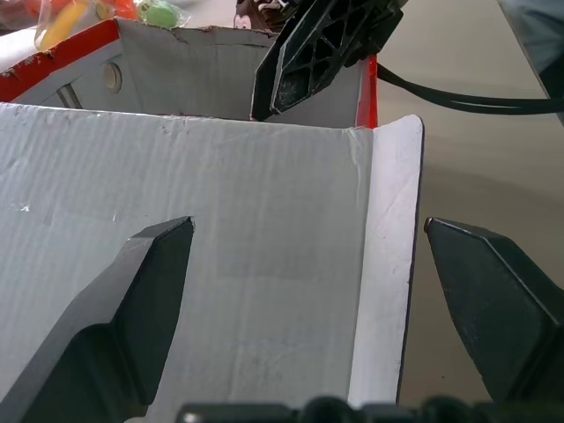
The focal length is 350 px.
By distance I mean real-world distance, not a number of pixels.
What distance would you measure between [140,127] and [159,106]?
0.124 m

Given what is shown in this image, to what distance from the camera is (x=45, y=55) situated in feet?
0.517

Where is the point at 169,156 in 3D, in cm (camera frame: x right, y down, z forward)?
(-3.5, -1.8, 10.8)

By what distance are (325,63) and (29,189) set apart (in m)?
0.118

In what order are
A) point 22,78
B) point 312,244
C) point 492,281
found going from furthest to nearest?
1. point 22,78
2. point 312,244
3. point 492,281

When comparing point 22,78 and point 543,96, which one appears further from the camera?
point 543,96

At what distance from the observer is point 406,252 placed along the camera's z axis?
3.11 inches

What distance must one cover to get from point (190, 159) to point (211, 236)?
0.026m

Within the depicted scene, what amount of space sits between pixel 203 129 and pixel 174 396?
77 millimetres

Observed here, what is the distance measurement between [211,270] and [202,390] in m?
0.031

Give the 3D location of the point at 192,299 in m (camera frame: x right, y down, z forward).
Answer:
(-0.024, 0.024, 0.096)

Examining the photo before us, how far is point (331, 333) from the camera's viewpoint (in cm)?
9.2

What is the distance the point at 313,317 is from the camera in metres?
0.093

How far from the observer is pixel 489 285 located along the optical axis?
0.075m

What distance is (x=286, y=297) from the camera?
9.5cm

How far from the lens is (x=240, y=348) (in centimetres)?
9.2

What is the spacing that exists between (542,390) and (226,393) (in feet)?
0.225

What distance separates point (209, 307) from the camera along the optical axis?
95 mm

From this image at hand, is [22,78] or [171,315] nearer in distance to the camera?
[171,315]

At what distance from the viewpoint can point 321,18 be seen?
0.134 meters

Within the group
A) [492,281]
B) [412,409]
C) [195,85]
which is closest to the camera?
[412,409]

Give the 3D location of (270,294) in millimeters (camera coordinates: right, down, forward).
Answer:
(-3, 22, 95)

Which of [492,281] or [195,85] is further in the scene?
[195,85]
